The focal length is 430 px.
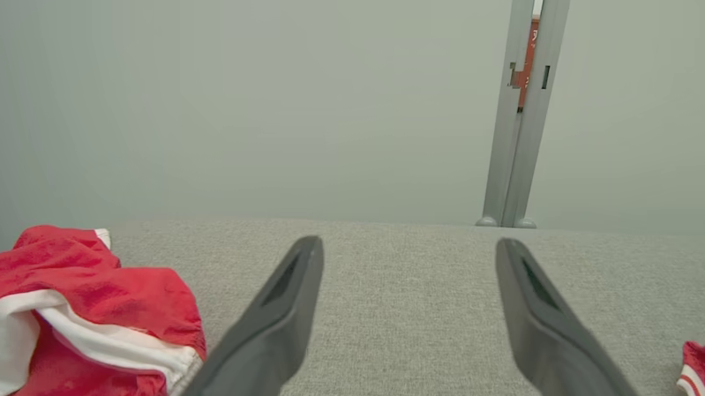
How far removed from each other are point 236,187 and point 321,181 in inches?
5.99

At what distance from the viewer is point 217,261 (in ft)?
1.26

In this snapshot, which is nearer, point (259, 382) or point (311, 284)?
point (259, 382)

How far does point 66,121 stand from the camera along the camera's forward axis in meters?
0.76

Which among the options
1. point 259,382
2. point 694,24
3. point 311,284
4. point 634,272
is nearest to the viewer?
point 259,382

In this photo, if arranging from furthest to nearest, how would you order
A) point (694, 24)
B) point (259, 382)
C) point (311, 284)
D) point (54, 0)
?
point (54, 0)
point (694, 24)
point (311, 284)
point (259, 382)

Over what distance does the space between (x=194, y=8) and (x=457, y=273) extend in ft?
1.86

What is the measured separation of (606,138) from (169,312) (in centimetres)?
69.3

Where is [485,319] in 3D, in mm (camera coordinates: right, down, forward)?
(95, 87, 294)

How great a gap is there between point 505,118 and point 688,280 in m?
0.40

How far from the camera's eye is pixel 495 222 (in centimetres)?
74.6

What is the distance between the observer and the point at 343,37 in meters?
0.66

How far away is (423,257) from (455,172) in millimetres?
375

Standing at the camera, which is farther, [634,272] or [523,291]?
[634,272]

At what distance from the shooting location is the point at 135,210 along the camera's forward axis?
0.82m

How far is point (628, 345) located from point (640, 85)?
0.53 m

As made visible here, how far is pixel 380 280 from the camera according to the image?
0.34 metres

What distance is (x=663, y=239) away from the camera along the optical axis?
42.0 cm

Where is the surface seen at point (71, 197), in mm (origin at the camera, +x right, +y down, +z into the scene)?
(-512, 0, 825)

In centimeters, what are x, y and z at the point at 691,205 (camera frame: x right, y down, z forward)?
(59.6, 1.2, 69.7)

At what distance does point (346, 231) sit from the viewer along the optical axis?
1.420ft

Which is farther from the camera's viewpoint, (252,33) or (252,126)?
(252,126)

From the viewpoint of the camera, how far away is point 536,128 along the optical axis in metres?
0.68
